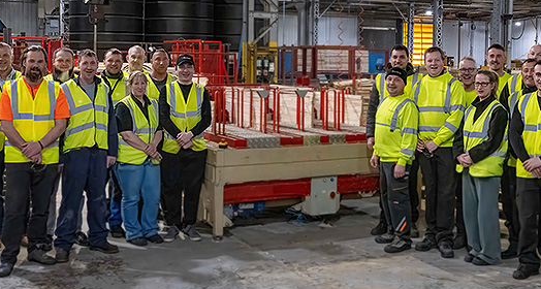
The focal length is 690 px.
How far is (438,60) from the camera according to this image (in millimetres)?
7140

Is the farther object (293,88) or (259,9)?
(259,9)

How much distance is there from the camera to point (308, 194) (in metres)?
8.25

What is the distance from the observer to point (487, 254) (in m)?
6.73

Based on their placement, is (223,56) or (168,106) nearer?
(168,106)

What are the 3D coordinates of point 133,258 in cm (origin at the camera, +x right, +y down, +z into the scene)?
(-138, 115, 706)

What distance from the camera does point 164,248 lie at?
7.48 metres

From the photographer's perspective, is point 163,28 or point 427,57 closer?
point 427,57

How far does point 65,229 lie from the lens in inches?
274

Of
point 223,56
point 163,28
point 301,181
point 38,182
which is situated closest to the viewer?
point 38,182

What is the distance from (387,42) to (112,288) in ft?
146

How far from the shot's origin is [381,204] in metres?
7.82

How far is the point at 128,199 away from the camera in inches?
296

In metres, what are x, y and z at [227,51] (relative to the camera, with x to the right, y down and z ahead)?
(-1.02, -2.23, 16.50)

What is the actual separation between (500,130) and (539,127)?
0.45 m

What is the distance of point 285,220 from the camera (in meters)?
8.87

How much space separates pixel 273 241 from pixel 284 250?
424mm

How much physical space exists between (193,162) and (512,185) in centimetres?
341

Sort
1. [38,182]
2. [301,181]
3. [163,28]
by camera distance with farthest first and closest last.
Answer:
[163,28] > [301,181] > [38,182]

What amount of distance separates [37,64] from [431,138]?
156 inches

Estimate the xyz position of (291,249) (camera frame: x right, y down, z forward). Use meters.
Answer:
(0.23, 1.13, 7.46)

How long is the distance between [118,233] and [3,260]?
1600mm

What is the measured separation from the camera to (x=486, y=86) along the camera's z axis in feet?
21.1
